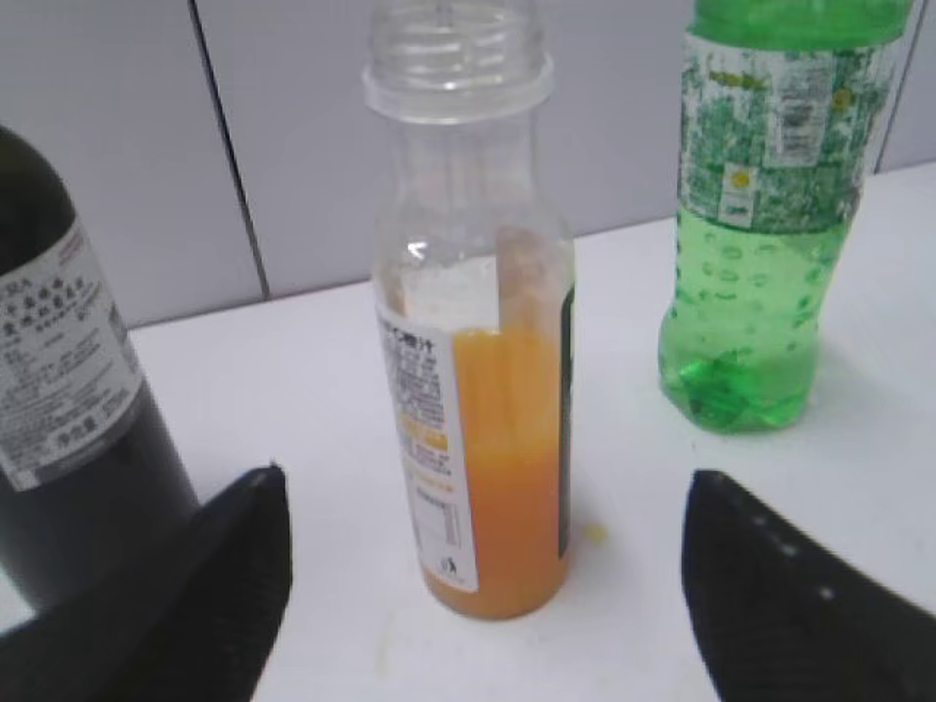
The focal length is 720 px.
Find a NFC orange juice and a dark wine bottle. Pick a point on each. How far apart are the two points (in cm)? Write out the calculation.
NFC orange juice: at (477, 367), depth ≈ 17.2 cm
Dark wine bottle: at (66, 423), depth ≈ 18.5 cm
Offset in the image plane ≈ 10.6 cm
Depth offset = 18.5 − 17.2 = 1.3 cm
Straight-line distance = √(offset in the image plane² + depth offset²) = √(10.6² + 1.3²) = 10.7 cm
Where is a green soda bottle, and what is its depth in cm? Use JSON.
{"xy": [768, 218], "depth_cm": 23.4}
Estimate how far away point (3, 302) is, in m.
0.163
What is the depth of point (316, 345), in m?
0.356
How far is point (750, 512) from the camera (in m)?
0.100
